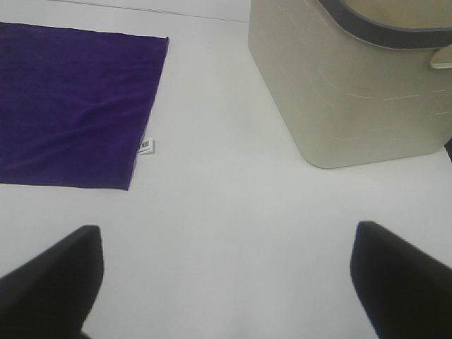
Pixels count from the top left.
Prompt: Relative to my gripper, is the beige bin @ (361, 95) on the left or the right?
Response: Right

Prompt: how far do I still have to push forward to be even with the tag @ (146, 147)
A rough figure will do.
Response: 335 mm

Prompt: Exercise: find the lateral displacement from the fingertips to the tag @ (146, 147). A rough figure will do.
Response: Left 97 mm

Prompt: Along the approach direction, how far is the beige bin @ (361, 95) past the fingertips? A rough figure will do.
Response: 247 mm

